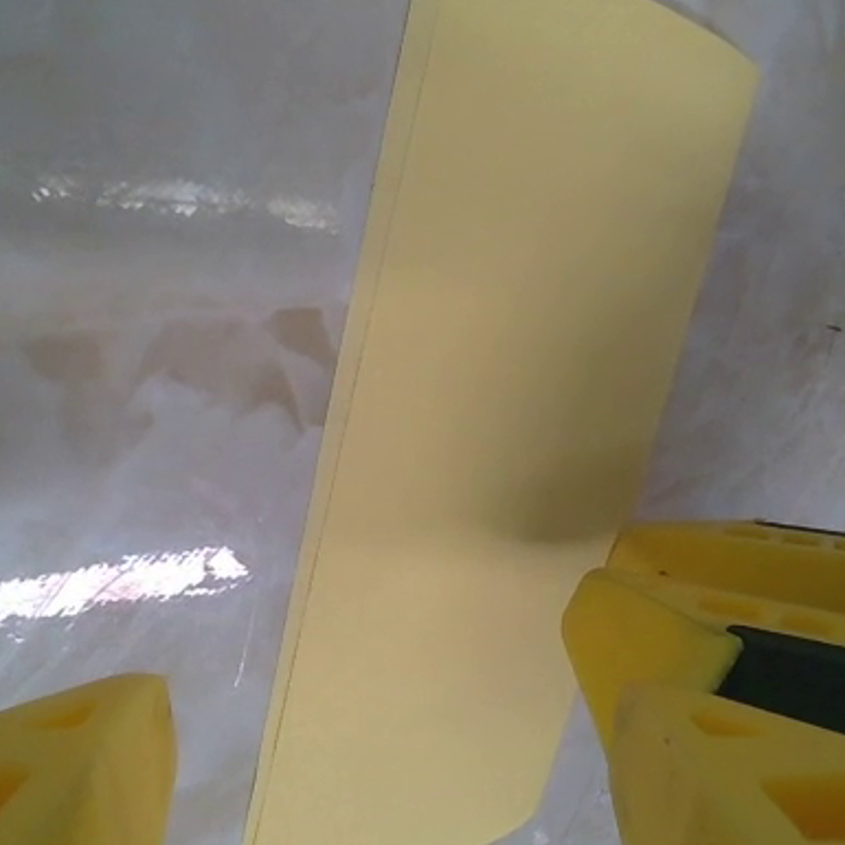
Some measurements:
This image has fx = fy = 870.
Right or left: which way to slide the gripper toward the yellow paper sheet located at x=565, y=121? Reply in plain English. Going by the photo, right.
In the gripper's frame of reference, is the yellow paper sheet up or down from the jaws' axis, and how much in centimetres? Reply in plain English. 5 cm up.
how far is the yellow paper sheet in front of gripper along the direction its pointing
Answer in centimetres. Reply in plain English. It's 9 cm.
